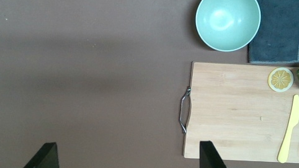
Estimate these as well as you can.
How far do you reckon the lemon slice at column 281, row 79 is from the yellow knife at column 288, row 129, in mm?

128 millimeters

How much jaw opening does the lemon slice at column 281, row 79 require, in mm?

59 millimeters

Distance of the yellow knife at column 288, row 129 from the lens, in mm?

568 millimeters

camera to the lemon slice at column 281, row 79 distance pls
Answer in mm.

546 millimeters

